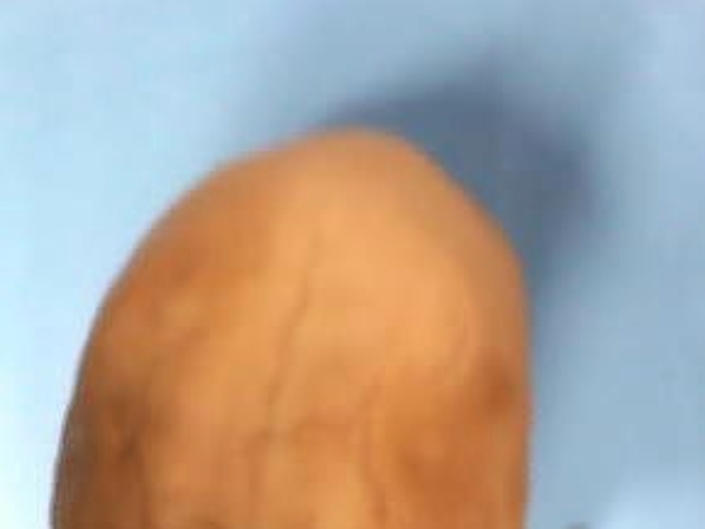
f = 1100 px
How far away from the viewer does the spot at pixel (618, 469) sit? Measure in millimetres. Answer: roughly 153 millimetres
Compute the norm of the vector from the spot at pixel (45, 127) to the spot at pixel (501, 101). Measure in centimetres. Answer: roughly 6.2 centimetres
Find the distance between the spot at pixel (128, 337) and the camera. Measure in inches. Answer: roughly 4.2 inches
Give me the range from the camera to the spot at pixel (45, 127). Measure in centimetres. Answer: roughly 15.3 centimetres
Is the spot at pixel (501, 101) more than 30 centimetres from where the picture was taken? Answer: no
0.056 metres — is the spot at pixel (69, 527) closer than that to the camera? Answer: no
